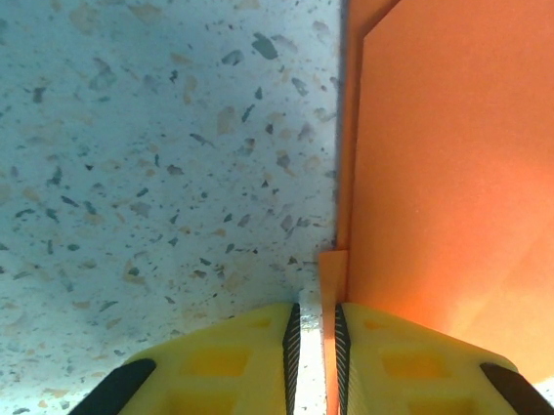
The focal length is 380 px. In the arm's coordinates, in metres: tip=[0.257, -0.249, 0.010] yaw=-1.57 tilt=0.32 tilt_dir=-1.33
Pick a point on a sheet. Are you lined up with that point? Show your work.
Sheet: at (469, 142)
Where the gripper would land: (316, 316)
Error right in the picture ~ 0.035 m
Error up in the picture ~ 0.043 m
Picture right, in the arm's axes = (cos(yaw), sin(yaw)) = (cos(-1.57), sin(-1.57)) = (0.001, -1.000)
Picture up, in the arm's axes = (-sin(yaw), cos(yaw)) = (1.000, 0.001)
Move = error right * picture right + error up * picture up = 0.035 * (0.001, -1.000) + 0.043 * (1.000, 0.001) = (0.043, -0.035) m
Goal = tip + move = (0.257, -0.249) + (0.043, -0.035) = (0.300, -0.284) m
Distance to move = sqrt(0.043**2 + (-0.035)**2) = 0.055 m
Lined up (within 0.02 m)? 0.055 >= 0.02, so no
